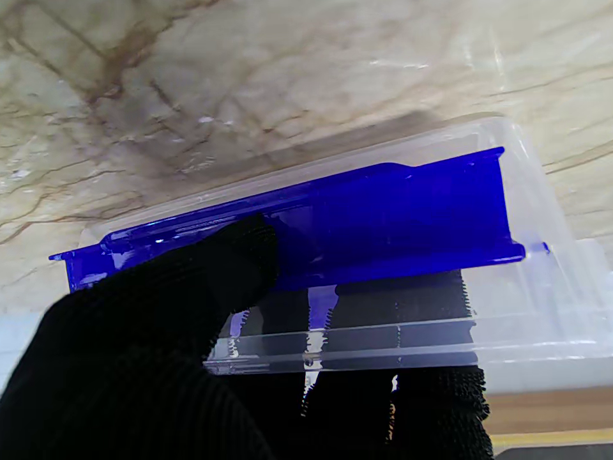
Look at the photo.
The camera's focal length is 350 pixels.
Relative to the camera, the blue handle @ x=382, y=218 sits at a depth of 10 centimeters.
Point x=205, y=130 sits 10 centimeters from the camera.
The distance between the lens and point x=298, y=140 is 12 centimeters.
